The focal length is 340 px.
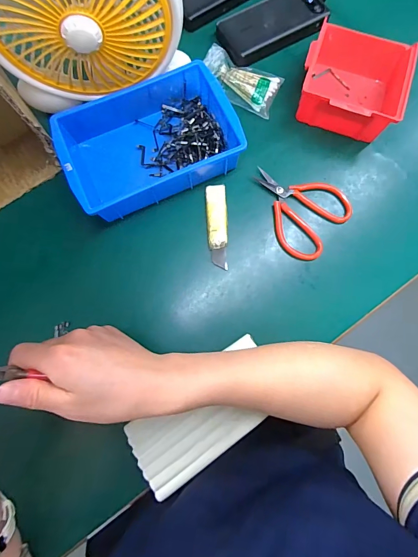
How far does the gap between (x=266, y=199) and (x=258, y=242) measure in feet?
0.187

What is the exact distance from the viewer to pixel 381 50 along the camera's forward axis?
412 millimetres

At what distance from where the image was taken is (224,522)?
12.31 inches

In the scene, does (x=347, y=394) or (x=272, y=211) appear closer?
(x=347, y=394)

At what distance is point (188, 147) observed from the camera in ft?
1.350

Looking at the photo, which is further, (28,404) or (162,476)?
(162,476)

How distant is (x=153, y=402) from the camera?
11.52 inches

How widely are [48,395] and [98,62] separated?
1.136ft

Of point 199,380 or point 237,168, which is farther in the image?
point 237,168

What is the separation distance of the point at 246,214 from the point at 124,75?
0.228 metres

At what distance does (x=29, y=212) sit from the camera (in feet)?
1.401

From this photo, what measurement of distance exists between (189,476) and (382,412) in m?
0.202

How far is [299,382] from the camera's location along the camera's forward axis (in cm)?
32.9

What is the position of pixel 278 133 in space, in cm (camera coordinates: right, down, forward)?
(9.4, -19.7, 43.0)

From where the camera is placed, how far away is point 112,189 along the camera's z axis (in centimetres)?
42.1

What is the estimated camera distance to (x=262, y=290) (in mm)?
414

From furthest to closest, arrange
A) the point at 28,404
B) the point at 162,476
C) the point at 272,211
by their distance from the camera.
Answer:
the point at 272,211
the point at 162,476
the point at 28,404

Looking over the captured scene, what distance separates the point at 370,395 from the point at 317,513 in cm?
11.3

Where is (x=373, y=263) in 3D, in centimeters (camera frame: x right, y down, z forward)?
(21.2, -2.2, 43.0)

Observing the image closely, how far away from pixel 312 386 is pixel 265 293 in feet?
0.393

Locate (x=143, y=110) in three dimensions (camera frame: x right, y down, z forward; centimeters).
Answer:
(-8.7, -22.7, 42.7)

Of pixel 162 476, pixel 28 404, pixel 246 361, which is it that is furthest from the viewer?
pixel 162 476

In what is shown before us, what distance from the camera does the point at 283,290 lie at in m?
0.416
